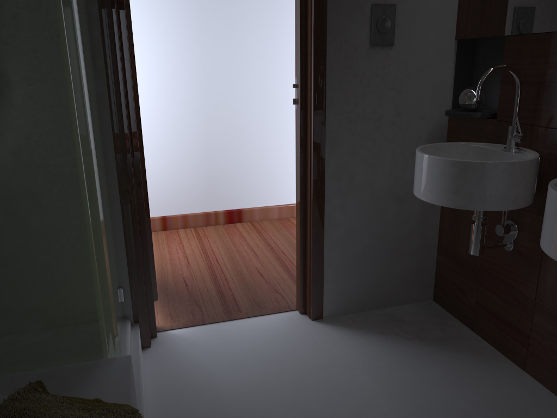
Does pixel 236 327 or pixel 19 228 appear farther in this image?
pixel 236 327

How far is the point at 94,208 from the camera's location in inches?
45.7

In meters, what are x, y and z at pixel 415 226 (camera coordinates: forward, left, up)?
(2.34, -0.67, -0.08)

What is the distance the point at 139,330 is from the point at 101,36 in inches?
46.5

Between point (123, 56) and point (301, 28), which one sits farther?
point (301, 28)

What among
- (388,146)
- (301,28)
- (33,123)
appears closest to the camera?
(33,123)

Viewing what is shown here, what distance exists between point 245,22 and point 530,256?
245 cm

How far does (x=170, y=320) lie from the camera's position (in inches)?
91.6

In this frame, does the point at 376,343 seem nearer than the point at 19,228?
No

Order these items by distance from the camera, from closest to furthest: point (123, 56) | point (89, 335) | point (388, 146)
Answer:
point (89, 335) < point (123, 56) < point (388, 146)

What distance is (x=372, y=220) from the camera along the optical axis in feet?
7.41

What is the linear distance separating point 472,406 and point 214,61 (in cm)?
267

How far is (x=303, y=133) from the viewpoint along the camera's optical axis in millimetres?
2125

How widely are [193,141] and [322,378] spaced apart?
2129 millimetres

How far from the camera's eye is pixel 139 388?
165cm

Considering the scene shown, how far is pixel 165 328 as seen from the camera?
2.26 metres

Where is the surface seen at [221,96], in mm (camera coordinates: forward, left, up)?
(3465, 412, 807)

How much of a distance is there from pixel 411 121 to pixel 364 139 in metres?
0.24

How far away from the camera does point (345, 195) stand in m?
2.18

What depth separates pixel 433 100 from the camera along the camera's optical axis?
218cm

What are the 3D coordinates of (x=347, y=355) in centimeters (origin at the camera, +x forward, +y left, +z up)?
(204, -29, -62)

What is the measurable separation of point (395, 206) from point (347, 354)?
2.34 ft

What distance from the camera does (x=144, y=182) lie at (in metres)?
2.08
